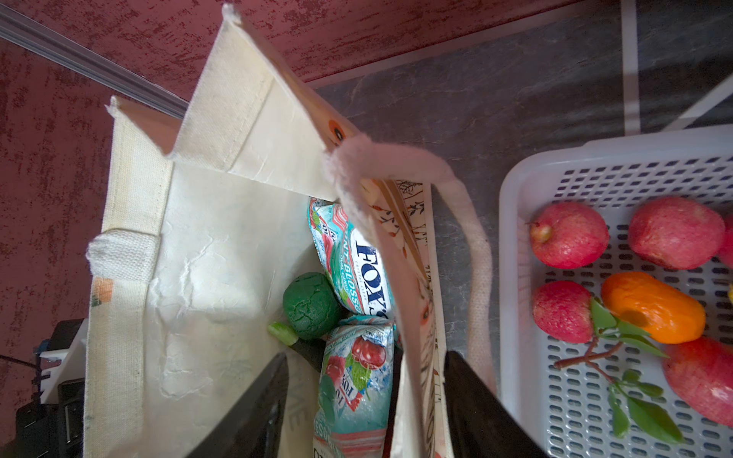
<question>Can you tell me whether the point at (143,97) or the point at (226,363) is closer to the camera?</question>
<answer>point at (226,363)</answer>
<question>Can you tell me whether the point at (414,117) or the point at (603,339) is closer to the camera?</question>
<answer>point at (603,339)</answer>
<question>Can you tell me whether the point at (512,420) or the point at (612,358) is closer to the camera?</question>
<answer>point at (512,420)</answer>
<question>Checking: how far is the point at (662,297) from my camera right now, in centimeters? Just the number.</question>
<answer>20.5</answer>
<question>How long would a straight line from the point at (143,97) to the point at (226,363) be, in centimeters? Just the number.</question>
<answer>59.7</answer>
